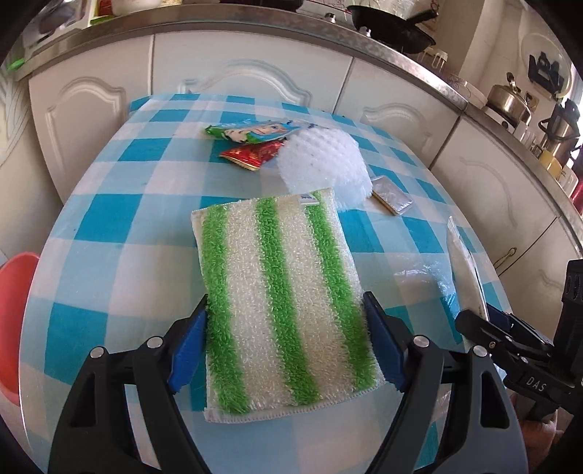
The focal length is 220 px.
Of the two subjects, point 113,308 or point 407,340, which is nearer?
point 407,340

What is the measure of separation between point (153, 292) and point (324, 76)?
19.28 inches

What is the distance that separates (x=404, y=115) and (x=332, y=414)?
639 mm

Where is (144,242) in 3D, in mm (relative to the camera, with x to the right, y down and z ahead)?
(-108, 3, 144)

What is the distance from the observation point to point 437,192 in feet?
1.155

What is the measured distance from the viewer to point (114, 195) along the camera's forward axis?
0.160 m

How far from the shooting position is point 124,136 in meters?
0.222

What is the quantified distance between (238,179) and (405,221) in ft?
0.665

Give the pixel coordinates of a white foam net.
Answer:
(323, 164)

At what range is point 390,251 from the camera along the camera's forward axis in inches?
8.20

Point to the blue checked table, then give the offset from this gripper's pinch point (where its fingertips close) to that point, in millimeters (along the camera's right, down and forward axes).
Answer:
[117,255], offset (-126, -22, -1)

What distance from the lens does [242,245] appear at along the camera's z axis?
11.9cm

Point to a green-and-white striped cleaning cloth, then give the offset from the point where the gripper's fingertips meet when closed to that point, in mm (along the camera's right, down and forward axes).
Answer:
(281, 292), offset (-3, -9, -26)

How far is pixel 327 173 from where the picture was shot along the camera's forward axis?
0.548 ft

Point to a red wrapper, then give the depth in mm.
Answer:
[251, 155], 222 mm

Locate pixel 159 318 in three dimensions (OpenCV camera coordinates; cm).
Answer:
(-8.0, 5.0, 11.5)

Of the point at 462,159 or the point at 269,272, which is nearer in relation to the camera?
the point at 269,272

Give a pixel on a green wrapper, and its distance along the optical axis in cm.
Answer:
(251, 131), 21.6 cm

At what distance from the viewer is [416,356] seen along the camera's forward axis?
0.063 meters

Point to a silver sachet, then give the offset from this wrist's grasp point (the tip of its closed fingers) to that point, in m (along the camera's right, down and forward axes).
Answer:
[392,195], offset (0.133, -0.089, 0.130)

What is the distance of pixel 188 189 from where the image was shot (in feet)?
0.622

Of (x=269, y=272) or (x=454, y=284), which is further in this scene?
(x=454, y=284)

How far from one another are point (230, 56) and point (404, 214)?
41.9 centimetres
